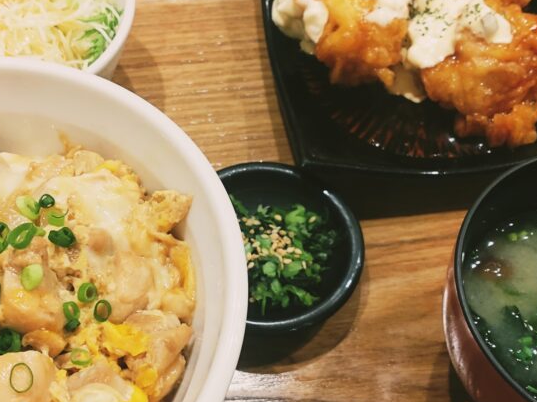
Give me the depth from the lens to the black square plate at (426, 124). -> 387 mm
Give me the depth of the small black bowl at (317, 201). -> 354 mm
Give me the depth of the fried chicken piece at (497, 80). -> 372 mm
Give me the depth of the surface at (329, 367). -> 327 mm
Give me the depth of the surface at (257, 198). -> 359 mm
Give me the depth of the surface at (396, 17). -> 380 mm
